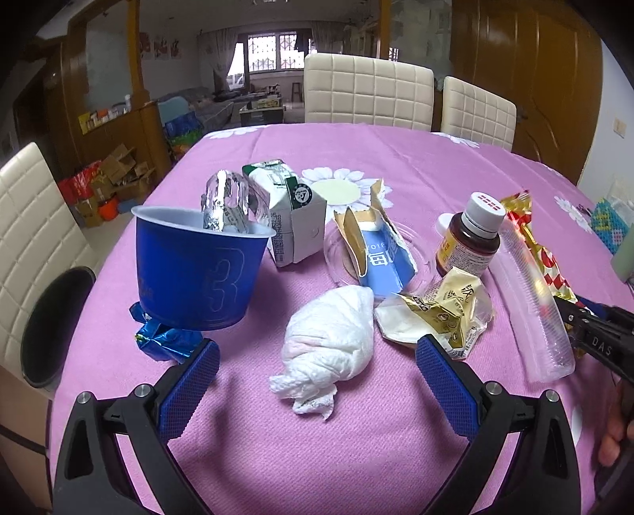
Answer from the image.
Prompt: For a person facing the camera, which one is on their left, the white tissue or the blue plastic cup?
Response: The white tissue

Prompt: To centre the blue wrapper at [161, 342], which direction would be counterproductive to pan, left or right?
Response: Right

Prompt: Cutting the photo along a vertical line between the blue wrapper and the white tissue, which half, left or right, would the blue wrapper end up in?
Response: Left

